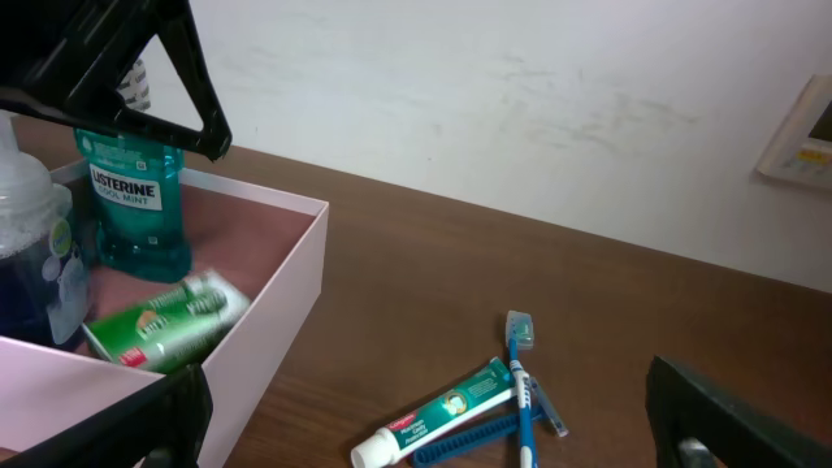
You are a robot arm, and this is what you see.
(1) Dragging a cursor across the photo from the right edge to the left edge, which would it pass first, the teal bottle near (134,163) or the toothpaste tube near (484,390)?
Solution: The toothpaste tube.
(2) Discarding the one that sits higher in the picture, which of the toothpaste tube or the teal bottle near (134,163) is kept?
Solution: The toothpaste tube.
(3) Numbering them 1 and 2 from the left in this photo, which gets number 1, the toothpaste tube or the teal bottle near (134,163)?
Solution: The teal bottle.
